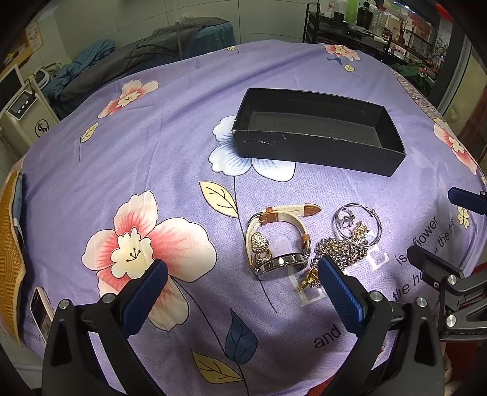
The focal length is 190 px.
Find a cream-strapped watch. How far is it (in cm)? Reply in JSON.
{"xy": [266, 266], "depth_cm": 13.5}
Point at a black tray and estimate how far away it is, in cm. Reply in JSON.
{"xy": [317, 128], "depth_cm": 22.3}
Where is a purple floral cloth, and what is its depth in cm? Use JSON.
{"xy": [141, 176], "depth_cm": 22.0}
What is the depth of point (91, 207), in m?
0.201
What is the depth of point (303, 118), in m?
0.234
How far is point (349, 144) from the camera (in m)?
0.158
